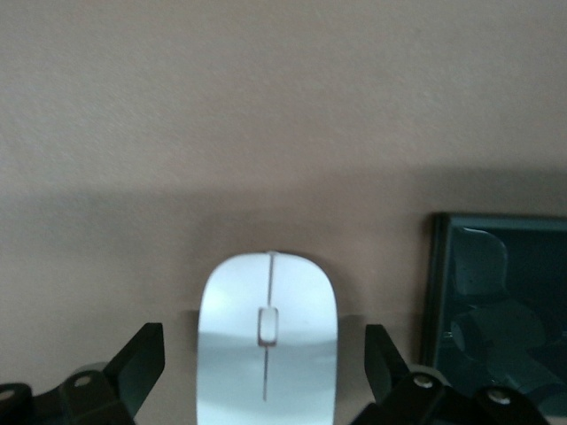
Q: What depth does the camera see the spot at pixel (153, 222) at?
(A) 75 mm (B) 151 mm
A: (B)
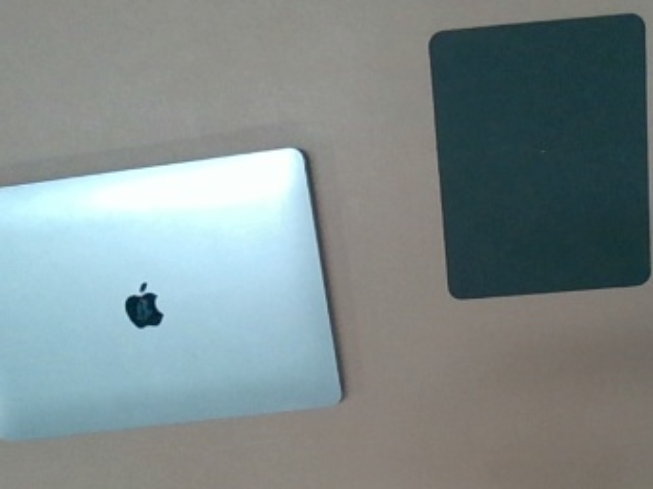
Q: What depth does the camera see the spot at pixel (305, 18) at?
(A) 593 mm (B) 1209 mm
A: (A)
